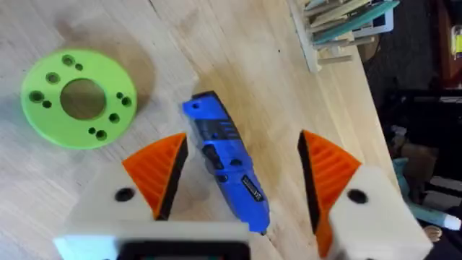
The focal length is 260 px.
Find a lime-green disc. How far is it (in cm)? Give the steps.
Position in the image: (71, 65)
Opposite edges: (78, 50), (78, 148)
Size in pixels = 148 - 50 = 98 px
Actual size ≈ 8.6 cm
Distance = focal length × actual size / size in pixels = 260 × 8.6 / 98 = 22.8 cm
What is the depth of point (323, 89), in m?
0.466
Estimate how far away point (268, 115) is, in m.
0.393
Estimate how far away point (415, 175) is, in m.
2.422
